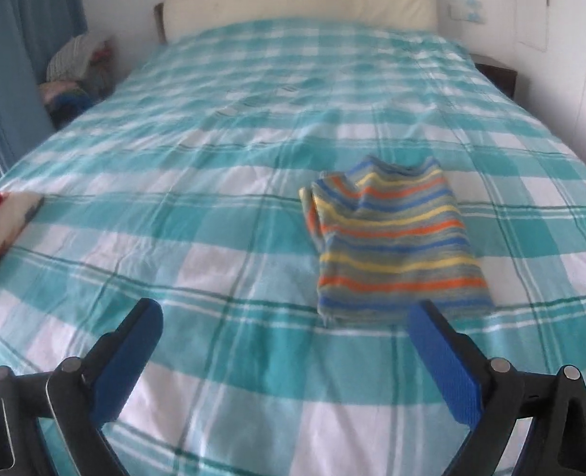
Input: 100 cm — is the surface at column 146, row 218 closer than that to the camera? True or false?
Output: true
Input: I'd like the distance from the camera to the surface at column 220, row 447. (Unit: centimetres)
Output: 19.8
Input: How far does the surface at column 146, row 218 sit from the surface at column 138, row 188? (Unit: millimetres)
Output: 101
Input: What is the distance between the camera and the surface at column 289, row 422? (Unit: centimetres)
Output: 21.5
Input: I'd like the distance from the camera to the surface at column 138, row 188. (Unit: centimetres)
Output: 48.2
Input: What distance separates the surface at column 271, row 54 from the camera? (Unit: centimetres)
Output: 116.5
